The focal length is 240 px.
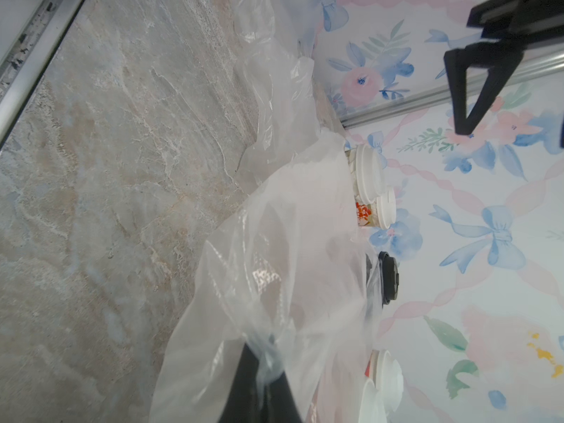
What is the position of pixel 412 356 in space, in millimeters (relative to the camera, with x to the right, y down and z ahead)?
(317, 333, 605)

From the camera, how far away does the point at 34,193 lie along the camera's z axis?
0.576ft

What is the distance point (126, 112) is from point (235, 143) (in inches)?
6.47

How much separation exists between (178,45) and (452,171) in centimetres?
73.9

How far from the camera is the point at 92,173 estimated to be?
0.21 m

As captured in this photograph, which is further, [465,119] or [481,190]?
[481,190]

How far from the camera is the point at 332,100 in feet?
2.80

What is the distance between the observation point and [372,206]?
0.47m

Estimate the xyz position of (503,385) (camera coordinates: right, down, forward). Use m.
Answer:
(0.451, 0.331, 0.520)

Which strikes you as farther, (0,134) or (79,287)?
(79,287)

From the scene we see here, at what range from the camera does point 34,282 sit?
17.3 cm

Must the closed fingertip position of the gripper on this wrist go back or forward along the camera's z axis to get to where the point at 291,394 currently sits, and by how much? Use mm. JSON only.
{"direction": "back", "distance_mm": 30}

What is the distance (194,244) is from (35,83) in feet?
0.67

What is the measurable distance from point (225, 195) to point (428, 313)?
0.58 meters

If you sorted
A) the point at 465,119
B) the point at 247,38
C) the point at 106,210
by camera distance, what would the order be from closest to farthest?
the point at 106,210
the point at 465,119
the point at 247,38

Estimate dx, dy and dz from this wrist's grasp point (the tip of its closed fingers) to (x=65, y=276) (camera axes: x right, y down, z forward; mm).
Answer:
(-179, 1, 95)

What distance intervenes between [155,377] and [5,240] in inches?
7.31

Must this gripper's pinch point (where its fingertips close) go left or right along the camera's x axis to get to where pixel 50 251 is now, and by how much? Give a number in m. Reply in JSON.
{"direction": "left", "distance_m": 0.186}

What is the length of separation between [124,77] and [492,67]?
0.37m

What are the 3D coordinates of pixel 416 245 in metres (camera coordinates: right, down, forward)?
(0.368, 0.089, 0.683)

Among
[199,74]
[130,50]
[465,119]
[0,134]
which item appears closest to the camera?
[0,134]

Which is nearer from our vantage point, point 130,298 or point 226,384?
point 226,384

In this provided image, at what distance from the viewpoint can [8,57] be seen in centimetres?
16.8

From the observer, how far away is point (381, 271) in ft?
1.43

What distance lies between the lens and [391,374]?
1.296 ft

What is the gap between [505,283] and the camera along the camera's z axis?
1.875 feet

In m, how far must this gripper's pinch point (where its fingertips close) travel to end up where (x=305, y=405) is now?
0.05
